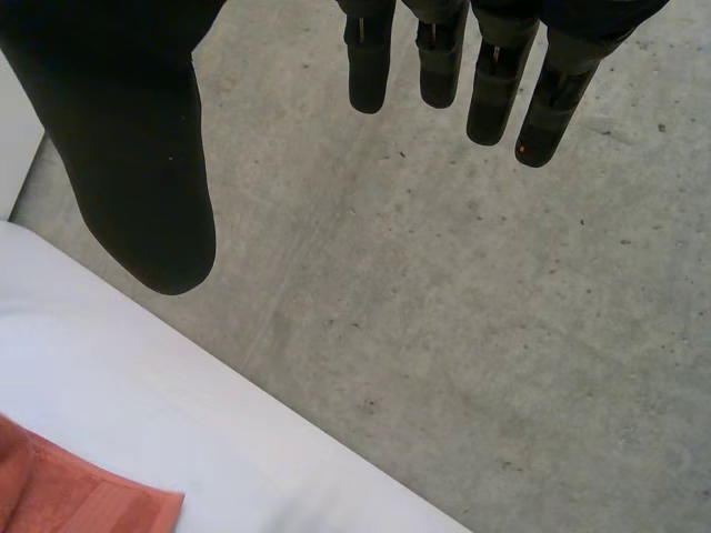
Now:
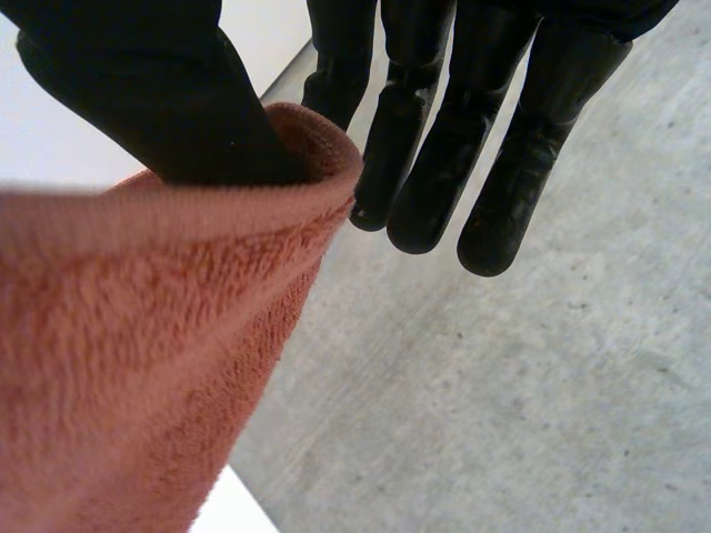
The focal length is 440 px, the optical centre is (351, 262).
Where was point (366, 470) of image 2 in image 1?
[336, 311]
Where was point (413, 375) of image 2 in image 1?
[364, 207]
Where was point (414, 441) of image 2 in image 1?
[378, 270]
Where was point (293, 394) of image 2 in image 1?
[247, 261]
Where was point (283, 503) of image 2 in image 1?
[264, 366]
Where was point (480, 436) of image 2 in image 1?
[441, 247]
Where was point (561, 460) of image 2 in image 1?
[522, 247]
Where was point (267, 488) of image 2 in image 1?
[244, 357]
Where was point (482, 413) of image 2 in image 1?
[439, 224]
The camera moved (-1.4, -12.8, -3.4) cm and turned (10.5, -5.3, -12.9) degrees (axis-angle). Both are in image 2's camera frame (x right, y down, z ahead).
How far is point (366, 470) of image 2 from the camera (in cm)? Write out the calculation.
In image 1: (336, 311)
Lens distortion: small
With the camera's turn undone = (336, 311) rotated by (-10.5, 5.3, 12.9) degrees = (356, 394)
Shift in y = 394 − 470 = -76 px
Pixels from centre = 394 − 262 = 132 px
Depth = (focal length × move down − pixels from centre × move ahead) ÷ shift = (440 × (-12.8) − 132 × (-3.4)) ÷ (-76) = (-5632 − (-448.8)) ÷ (-76) = -5183.2 ÷ (-76) = 68.2 cm
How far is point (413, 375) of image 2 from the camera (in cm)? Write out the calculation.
In image 1: (364, 207)
Lens distortion: small
With the camera's turn undone = (364, 207) rotated by (-10.5, 5.3, 12.9) degrees = (408, 296)
Shift in y = 296 − 375 = -79 px
Pixels from centre = 296 − 262 = 34 px
Depth = (focal length × move down − pixels from centre × move ahead) ÷ shift = (440 × (-12.8) − 34 × (-3.4)) ÷ (-79) = (-5632 − (-115.6)) ÷ (-79) = -5516.4 ÷ (-79) = 69.8 cm
